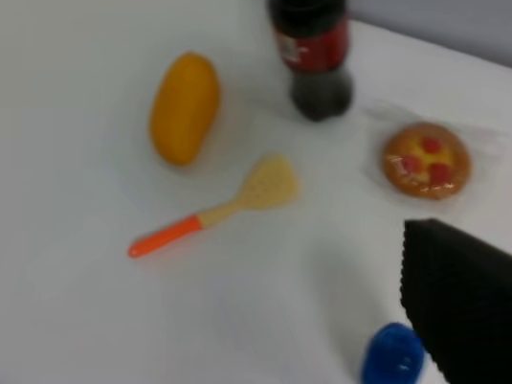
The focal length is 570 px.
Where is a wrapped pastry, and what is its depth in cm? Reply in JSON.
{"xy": [425, 160], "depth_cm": 50.1}
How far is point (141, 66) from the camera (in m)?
0.657
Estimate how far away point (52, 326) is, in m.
0.565
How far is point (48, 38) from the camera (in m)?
0.693
